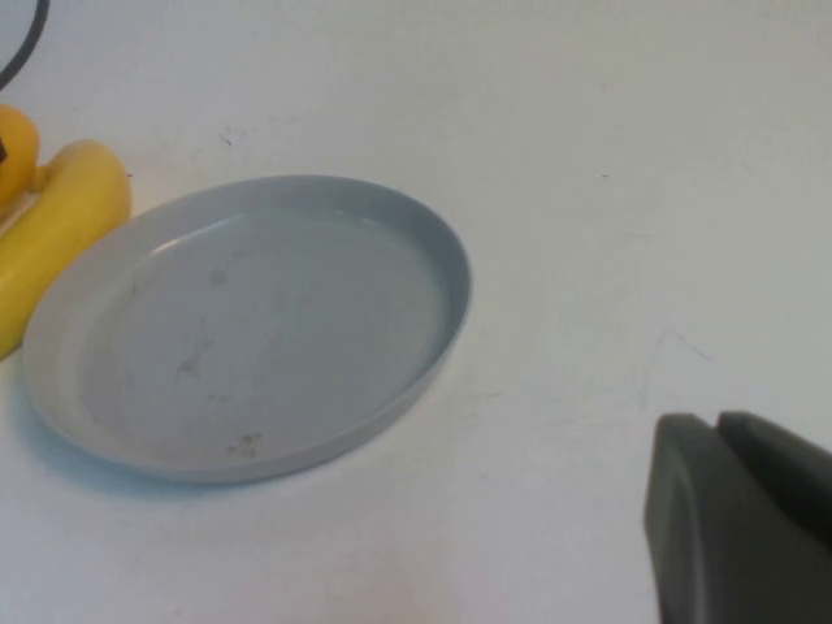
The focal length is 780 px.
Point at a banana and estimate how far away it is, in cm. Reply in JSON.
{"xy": [82, 187], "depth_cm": 39.1}
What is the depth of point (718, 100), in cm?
46.0
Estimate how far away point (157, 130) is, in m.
0.479
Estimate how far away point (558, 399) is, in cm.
29.9
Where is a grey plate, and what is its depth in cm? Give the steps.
Location: (261, 321)
Edge pixels: (28, 389), (469, 272)
Size in pixels = √((469 − 28)² + (389 − 272)²) = 456 px
True size ≈ 18.5 cm
Depth = focal length × true size ÷ size in pixels = 780 × 18.5 ÷ 456 = 31.6 cm
